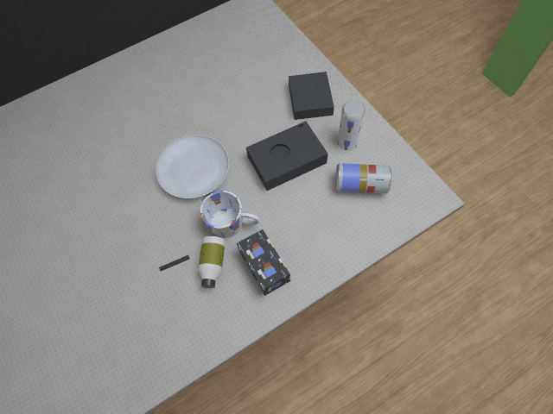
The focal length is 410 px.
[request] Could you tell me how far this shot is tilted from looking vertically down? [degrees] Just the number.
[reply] 26
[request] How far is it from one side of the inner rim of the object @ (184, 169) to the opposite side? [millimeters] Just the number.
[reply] 179
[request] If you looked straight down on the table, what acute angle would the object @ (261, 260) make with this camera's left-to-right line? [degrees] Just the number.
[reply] 60
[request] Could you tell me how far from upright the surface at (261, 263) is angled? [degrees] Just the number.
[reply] 90
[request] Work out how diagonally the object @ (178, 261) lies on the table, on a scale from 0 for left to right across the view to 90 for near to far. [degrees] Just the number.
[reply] 24
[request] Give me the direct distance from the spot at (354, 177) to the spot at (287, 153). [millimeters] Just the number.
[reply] 178
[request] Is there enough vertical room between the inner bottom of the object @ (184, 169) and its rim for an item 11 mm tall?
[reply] yes
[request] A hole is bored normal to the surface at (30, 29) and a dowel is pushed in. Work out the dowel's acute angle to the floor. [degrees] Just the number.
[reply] 0
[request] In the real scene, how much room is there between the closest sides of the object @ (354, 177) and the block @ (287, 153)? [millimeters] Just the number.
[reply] 35
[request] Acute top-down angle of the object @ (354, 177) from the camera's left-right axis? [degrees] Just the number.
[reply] 5
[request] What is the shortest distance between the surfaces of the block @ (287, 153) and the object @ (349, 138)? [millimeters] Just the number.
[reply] 50
